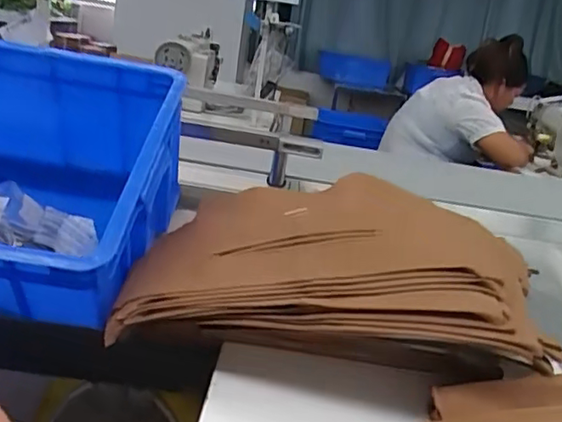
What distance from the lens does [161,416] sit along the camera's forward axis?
0.778 metres

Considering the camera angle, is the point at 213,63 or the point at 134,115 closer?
the point at 134,115

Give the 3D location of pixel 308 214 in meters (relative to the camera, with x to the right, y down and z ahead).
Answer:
(0.029, 0.004, 0.633)

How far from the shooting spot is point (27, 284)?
56.6cm

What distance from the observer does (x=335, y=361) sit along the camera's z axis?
0.590 meters

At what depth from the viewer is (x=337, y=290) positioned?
53.2 centimetres

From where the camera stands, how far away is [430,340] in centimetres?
54.2

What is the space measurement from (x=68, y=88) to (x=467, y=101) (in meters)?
1.395

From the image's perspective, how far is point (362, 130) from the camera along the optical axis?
2.392 meters

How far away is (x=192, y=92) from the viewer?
1.289m

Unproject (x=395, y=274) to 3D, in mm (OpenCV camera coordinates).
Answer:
(106, 58, 536)

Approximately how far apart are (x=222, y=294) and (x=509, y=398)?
0.881 feet

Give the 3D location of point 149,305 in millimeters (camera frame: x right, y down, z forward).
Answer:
(-120, 87, 543)

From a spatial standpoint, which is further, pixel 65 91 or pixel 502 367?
pixel 65 91

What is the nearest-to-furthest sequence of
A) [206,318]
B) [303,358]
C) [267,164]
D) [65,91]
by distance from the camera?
[206,318] < [303,358] < [65,91] < [267,164]

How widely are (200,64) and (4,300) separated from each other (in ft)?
4.250

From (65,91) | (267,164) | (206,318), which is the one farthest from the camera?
(267,164)

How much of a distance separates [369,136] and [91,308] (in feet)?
6.243

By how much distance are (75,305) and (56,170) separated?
354 mm

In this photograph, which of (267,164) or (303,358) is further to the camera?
(267,164)

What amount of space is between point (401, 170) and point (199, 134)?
49.0 centimetres

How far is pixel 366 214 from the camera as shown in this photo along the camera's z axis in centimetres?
62.0

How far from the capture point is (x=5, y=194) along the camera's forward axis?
0.680 meters
